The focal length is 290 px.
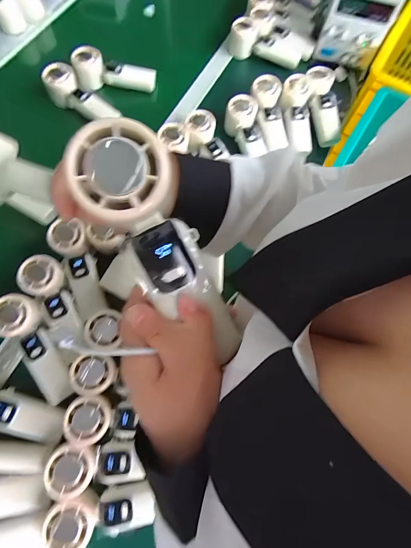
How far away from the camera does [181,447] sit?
16.7 cm

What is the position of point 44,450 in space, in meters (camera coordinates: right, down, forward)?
(-0.211, 0.231, 0.377)

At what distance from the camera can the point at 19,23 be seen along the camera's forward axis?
67.5 centimetres

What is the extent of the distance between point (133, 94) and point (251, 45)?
0.298m

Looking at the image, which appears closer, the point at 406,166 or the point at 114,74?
the point at 406,166

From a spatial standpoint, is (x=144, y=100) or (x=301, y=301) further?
(x=144, y=100)

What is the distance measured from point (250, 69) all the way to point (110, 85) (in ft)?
1.096

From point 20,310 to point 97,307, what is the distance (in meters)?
0.102

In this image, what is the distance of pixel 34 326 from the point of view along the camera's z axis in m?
0.414

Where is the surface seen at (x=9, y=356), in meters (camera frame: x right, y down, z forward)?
(-0.300, 0.126, 0.440)

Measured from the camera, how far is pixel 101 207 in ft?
0.515

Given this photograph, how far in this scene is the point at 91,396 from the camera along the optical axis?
1.238 feet

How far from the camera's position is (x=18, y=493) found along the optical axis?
35.9cm

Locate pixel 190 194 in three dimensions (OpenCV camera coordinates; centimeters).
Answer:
(-1.2, -6.3, 22.7)

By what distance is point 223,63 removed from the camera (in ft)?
2.211

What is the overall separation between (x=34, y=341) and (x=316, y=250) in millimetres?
409

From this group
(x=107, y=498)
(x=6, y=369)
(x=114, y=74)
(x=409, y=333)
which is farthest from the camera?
(x=114, y=74)

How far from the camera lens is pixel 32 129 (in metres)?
0.655

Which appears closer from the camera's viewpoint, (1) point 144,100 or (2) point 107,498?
(2) point 107,498

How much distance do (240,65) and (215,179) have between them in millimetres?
623

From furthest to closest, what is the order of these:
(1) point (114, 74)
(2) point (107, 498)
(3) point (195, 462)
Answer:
1. (1) point (114, 74)
2. (2) point (107, 498)
3. (3) point (195, 462)

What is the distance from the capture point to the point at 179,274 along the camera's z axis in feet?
0.591

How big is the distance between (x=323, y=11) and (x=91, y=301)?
976 millimetres
